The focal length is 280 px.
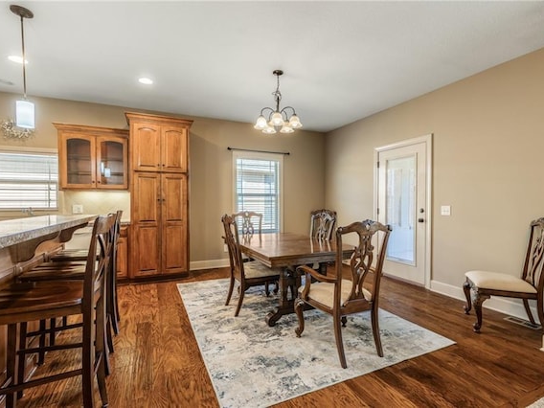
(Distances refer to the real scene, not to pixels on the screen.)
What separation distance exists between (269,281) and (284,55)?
90.6 inches

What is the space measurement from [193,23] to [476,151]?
3.28 meters

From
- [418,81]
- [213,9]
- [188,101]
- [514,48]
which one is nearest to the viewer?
[213,9]

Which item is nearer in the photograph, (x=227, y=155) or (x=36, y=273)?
(x=36, y=273)

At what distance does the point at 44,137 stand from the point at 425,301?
5.58 metres

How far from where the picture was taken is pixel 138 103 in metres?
4.44

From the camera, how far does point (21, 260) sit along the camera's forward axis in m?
1.87

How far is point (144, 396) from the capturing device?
1.74 m

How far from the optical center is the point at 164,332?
8.53 ft

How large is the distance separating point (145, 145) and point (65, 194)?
137 centimetres

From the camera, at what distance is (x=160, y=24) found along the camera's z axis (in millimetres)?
2413

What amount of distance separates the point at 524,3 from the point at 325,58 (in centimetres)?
160

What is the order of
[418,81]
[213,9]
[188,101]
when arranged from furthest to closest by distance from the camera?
[188,101] → [418,81] → [213,9]

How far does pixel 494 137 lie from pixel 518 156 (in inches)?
13.2

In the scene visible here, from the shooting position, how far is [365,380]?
186 centimetres

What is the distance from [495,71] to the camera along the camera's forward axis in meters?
3.05

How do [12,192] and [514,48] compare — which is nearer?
[514,48]

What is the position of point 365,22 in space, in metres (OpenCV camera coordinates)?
(0.78, -1.50, 2.33)

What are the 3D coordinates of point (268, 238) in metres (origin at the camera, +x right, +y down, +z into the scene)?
(-0.04, 0.44, 3.56)

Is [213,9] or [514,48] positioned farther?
[514,48]

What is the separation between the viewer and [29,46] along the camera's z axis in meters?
2.78

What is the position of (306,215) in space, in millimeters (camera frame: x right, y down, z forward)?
(741, 252, 5941)

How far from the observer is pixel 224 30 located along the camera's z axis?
2.47 m
